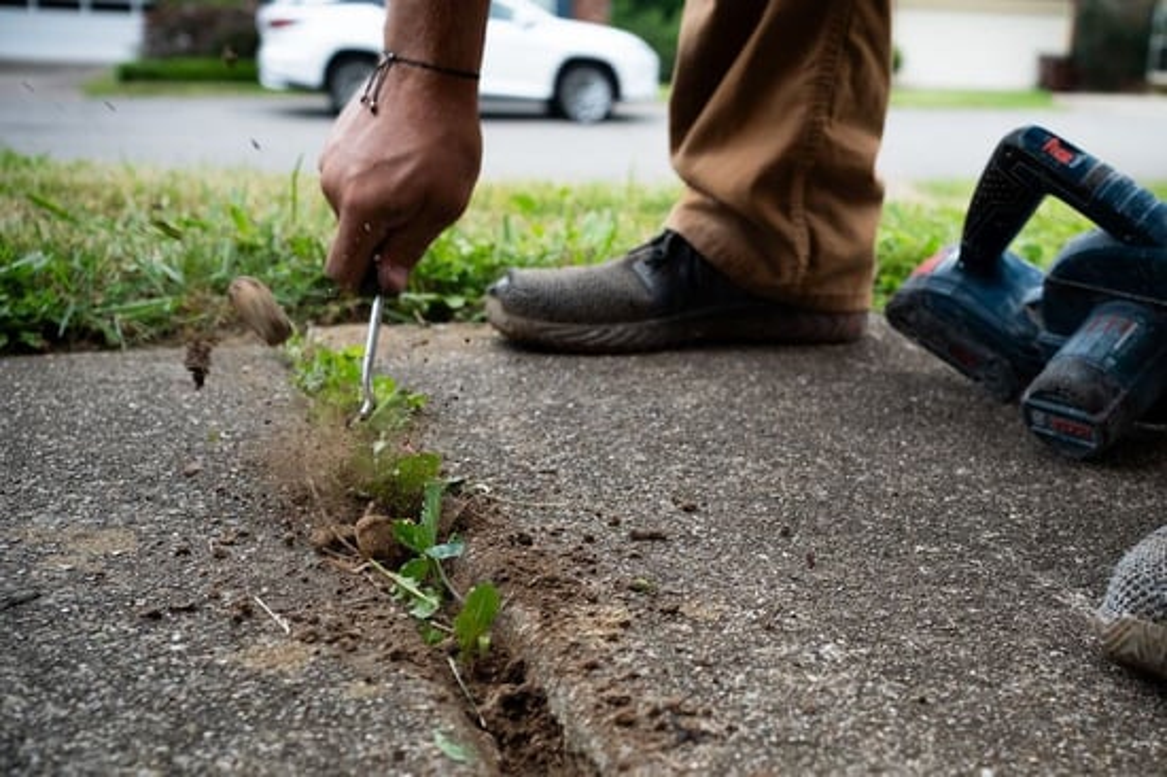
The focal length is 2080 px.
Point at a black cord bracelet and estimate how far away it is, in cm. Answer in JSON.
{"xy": [406, 62], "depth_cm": 127.2}
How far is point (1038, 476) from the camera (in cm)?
134.8
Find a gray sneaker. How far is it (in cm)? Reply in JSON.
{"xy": [652, 304], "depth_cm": 161.3}
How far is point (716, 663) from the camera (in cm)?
106.9
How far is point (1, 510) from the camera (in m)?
1.227
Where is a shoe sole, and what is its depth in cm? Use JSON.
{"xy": [682, 332], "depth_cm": 162.1}
